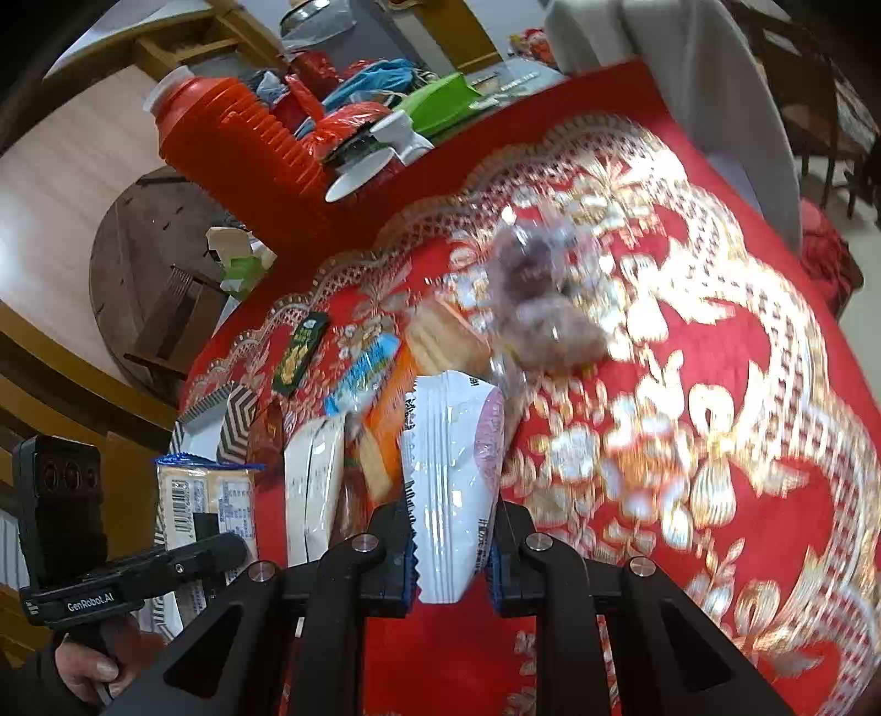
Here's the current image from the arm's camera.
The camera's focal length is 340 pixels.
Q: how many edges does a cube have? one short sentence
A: A cube has 12 edges.
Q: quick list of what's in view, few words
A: snack packets, red ribbed container, patterned cloth, grippers
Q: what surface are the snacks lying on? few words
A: a red and gold floral tablecloth
Q: Any idea how wide the white snack packet @ x=449, y=485 is?
A: ~2.3 cm.
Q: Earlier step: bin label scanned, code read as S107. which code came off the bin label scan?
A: The bin label scan read S107.
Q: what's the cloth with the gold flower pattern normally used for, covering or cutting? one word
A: Covering
